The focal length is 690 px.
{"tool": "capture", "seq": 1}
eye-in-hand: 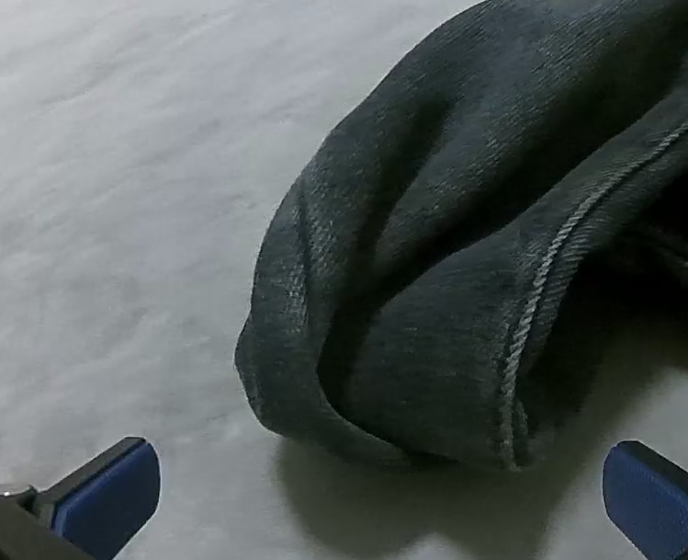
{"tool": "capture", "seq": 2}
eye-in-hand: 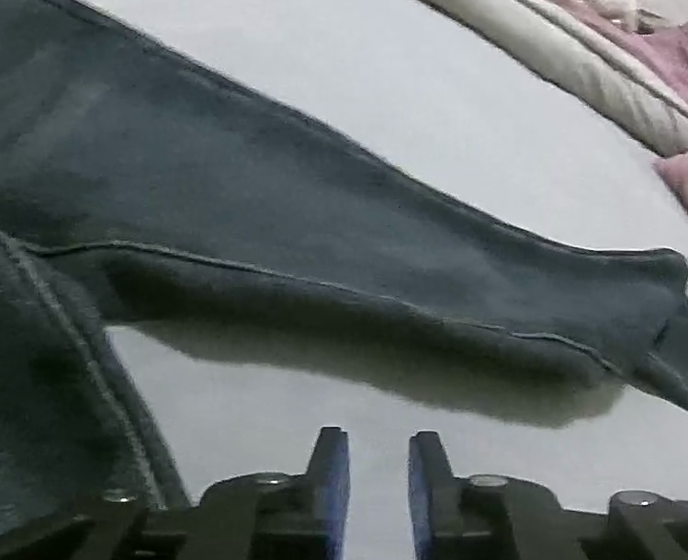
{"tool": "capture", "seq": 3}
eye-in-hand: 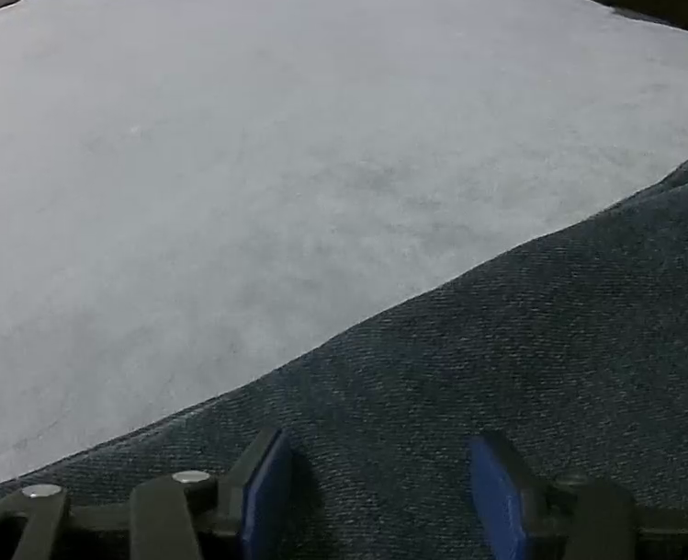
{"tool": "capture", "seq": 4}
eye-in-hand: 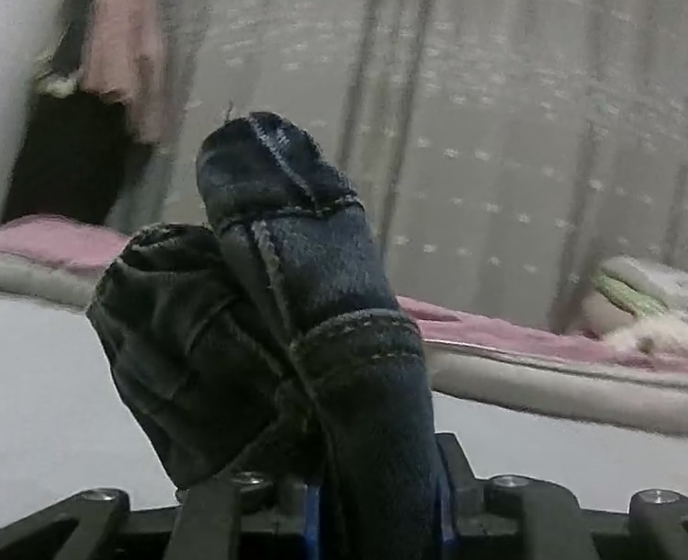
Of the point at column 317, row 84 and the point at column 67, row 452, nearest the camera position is the point at column 67, row 452.
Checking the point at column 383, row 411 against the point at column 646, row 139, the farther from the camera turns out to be the point at column 646, row 139.
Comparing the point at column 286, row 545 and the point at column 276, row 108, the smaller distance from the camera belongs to the point at column 286, row 545.
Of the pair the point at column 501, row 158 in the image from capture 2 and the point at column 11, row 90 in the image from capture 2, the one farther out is the point at column 501, row 158 in the image from capture 2.
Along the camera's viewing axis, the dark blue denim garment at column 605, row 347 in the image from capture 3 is 180 millimeters out.
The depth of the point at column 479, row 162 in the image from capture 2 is 550 millimeters.
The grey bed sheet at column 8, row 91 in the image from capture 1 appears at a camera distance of 416 millimeters.
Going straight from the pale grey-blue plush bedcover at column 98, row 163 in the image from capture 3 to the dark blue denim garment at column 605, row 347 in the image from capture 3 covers 288 millimeters.
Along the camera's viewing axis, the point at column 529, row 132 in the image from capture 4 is 2493 millimeters out.
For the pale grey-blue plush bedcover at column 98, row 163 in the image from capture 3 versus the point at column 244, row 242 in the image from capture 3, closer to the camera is the point at column 244, row 242 in the image from capture 3.
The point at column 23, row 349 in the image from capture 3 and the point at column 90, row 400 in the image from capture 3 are 48 millimeters apart.
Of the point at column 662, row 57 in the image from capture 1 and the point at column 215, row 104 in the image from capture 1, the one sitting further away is the point at column 215, row 104 in the image from capture 1.
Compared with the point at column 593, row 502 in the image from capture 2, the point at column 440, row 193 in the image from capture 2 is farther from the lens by 118 millimeters.
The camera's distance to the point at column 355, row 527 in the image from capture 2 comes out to 229 millimeters.
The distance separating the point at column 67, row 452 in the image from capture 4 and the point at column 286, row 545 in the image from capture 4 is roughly 441 millimeters.
